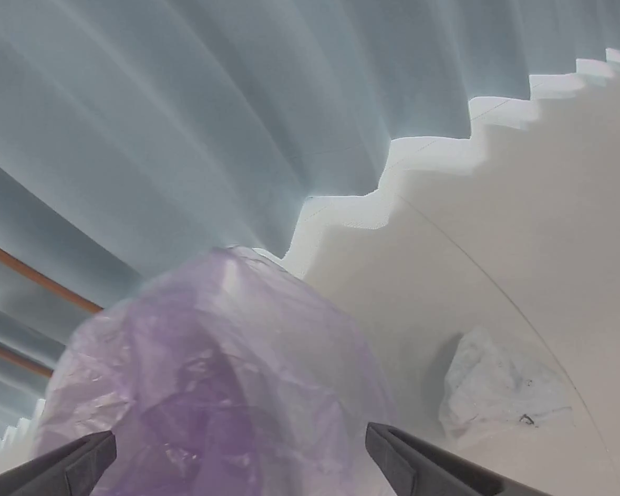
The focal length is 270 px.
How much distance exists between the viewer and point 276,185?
0.426 m

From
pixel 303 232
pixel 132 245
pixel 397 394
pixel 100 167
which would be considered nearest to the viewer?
pixel 397 394

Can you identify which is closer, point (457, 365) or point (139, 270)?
point (457, 365)

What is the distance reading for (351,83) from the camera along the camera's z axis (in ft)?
1.182

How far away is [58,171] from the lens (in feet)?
0.895

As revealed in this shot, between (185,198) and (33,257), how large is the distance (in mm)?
288

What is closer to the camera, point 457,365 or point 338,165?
point 457,365

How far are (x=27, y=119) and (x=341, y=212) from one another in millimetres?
510

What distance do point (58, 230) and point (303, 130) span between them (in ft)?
1.493

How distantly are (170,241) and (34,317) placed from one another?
0.391 meters

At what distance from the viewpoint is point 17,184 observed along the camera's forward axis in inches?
11.92

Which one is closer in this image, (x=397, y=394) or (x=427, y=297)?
(x=397, y=394)

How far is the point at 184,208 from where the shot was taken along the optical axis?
1.429 feet

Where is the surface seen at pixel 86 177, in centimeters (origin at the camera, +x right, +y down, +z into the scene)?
(-30.8, -11.8, 30.7)

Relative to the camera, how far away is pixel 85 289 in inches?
15.19

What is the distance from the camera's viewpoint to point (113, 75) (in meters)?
0.229

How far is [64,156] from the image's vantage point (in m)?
0.278

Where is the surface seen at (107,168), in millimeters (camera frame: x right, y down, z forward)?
(-287, -131, 330)

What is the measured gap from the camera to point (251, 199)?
37.5 cm

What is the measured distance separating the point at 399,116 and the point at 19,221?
67.5 centimetres

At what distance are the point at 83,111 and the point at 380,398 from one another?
536mm

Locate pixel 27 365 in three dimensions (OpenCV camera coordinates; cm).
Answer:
(-68.2, 26.0, 38.9)

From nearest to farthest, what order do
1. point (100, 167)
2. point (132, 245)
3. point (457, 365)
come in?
point (457, 365), point (100, 167), point (132, 245)
